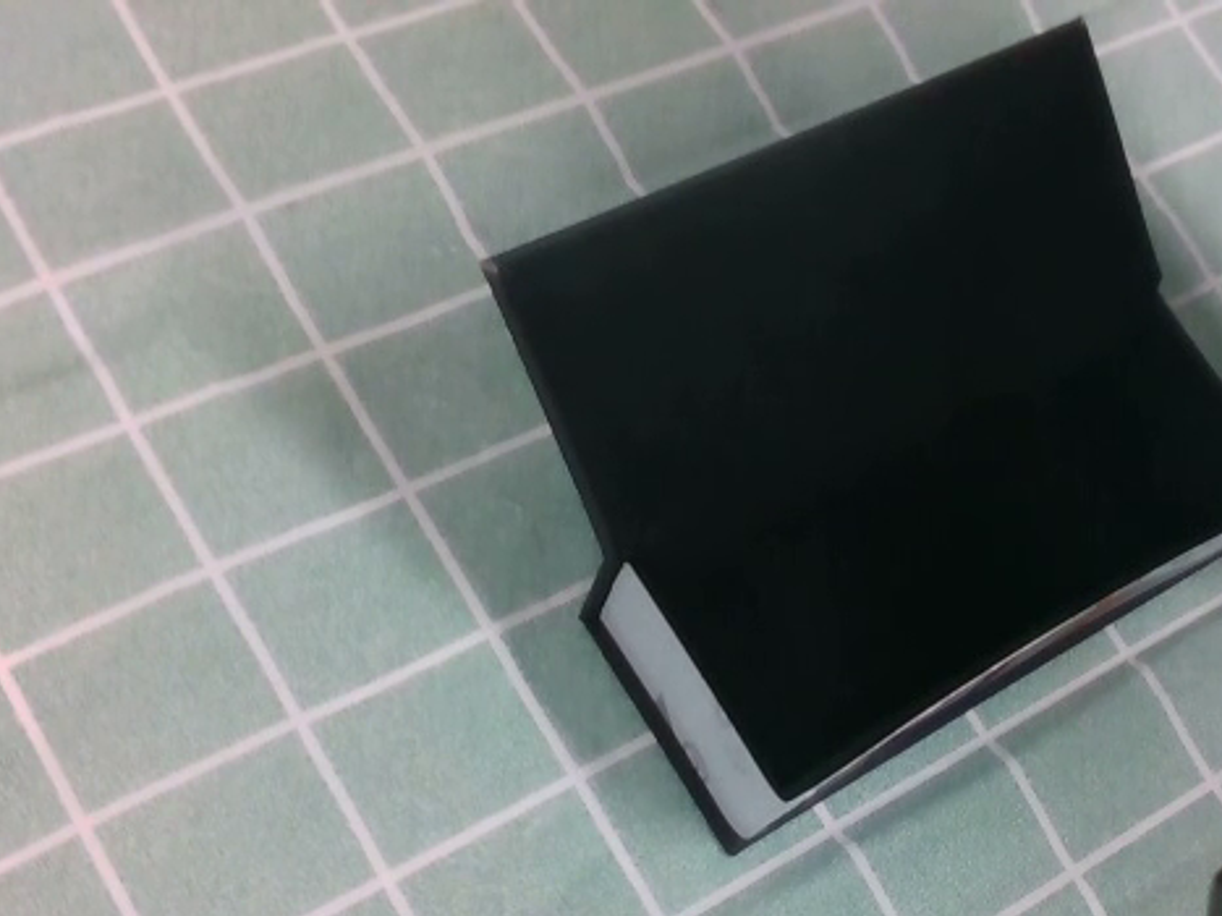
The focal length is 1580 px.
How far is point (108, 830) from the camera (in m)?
0.326
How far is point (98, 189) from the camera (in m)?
0.375
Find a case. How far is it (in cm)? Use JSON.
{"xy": [901, 472], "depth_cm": 35.8}
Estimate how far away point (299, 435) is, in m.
0.367
